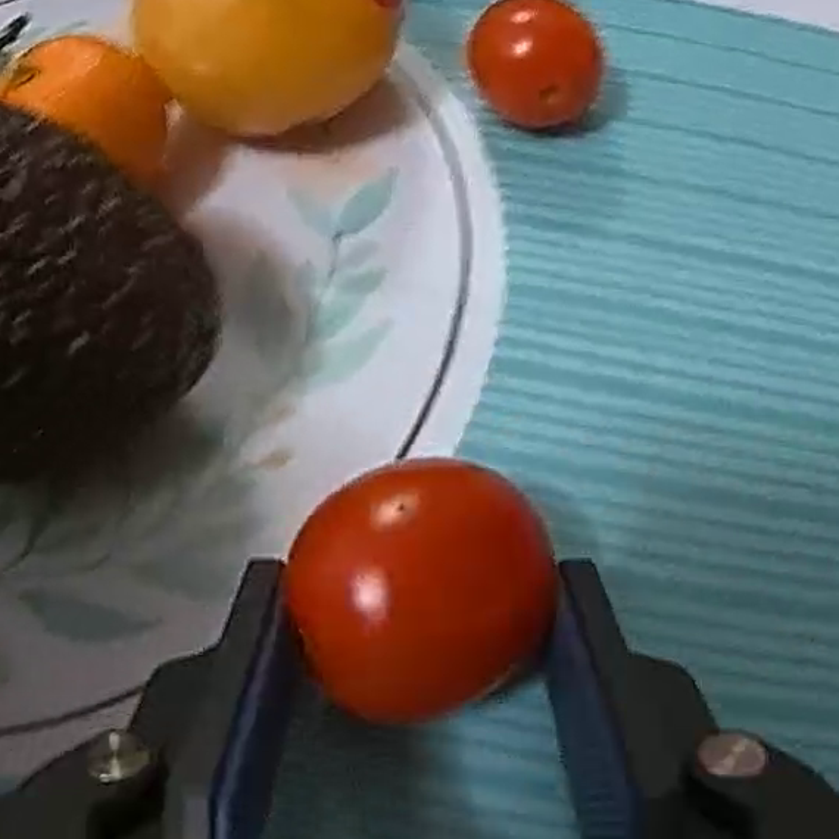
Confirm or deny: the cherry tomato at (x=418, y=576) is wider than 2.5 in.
no
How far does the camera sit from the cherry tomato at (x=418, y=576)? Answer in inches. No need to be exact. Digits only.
4
